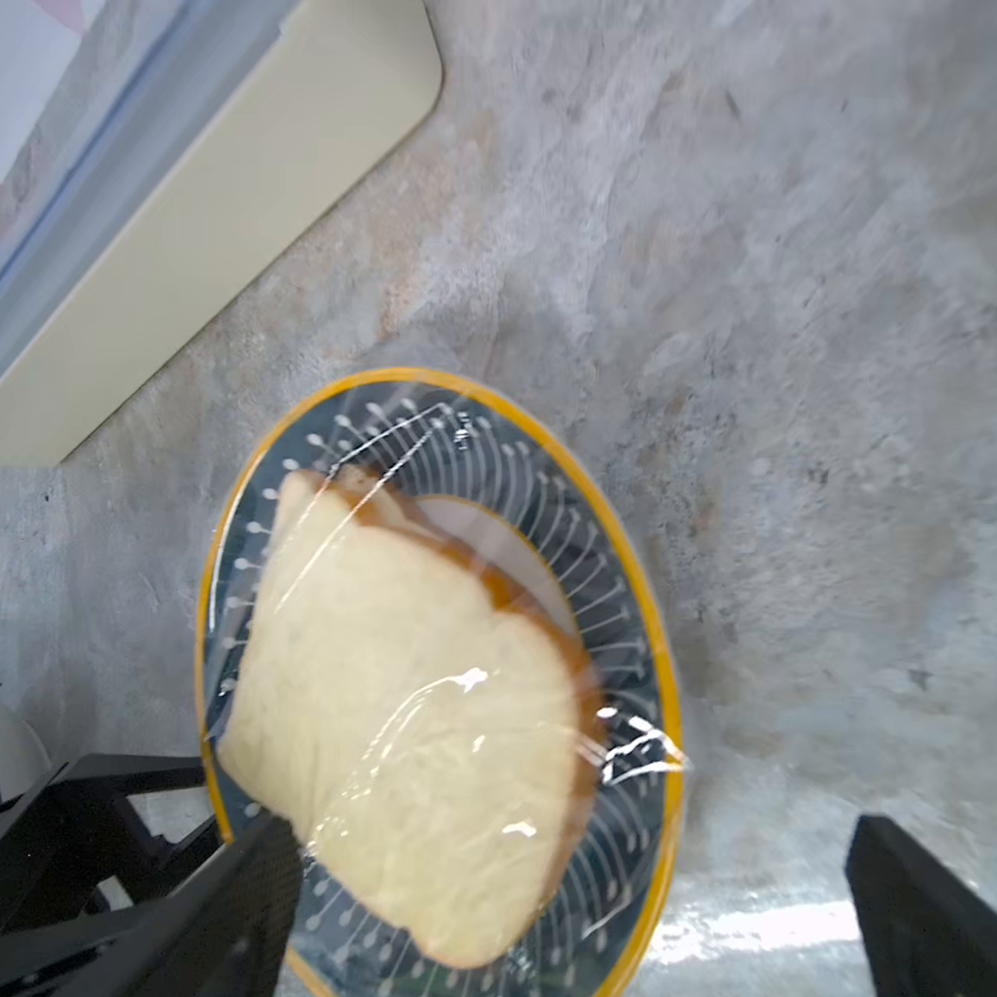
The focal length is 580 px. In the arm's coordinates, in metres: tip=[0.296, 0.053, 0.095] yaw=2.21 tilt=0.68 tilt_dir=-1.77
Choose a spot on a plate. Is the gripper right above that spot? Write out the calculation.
Plate: at (582, 950)
Spot straight below the gripper: (731, 707)
Gap right in the picture ≈ -0.026 m
Gap up in the picture ≈ -0.050 m
Picture right, in the arm's axes = (cos(yaw), sin(yaw)) = (cos(2.21), sin(2.21)) = (-0.597, 0.803)
Picture up, in the arm's axes = (-sin(yaw), cos(yaw)) = (-0.803, -0.597)
Move = gap right × picture right + gap up × picture up = -0.026 × (-0.597, 0.803) + (-0.050) × (-0.803, -0.597) = (0.056, 0.009) m
Goal = tip + move = (0.296, 0.053) + (0.056, 0.009) = (0.352, 0.062) m
Length of the move = √(0.056² + 0.009²) = 0.057 m
Lined up (within 0.02 m)? 0.057 ≥ 0.02, so no
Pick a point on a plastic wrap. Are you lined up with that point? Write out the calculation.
Plastic wrap: at (439, 701)
Spot straight below the gripper: (731, 707)
Gap right in the picture ≈ -0.068 m
Gap up in the picture ≈ 0.004 m
Picture right, in the arm's axes = (cos(yaw), sin(yaw)) = (cos(2.21), sin(2.21)) = (-0.597, 0.803)
Picture up, in the arm's axes = (-sin(yaw), cos(yaw)) = (-0.803, -0.597)
Move = gap right × picture right + gap up × picture up = -0.068 × (-0.597, 0.803) + 0.004 × (-0.803, -0.597) = (0.037, -0.057) m
Goal = tip + move = (0.296, 0.053) + (0.037, -0.057) = (0.333, -0.004) m
Length of the move = √(0.037² + (-0.057)²) = 0.068 m
Lined up (within 0.02 m)? 0.068 ≥ 0.02, so no
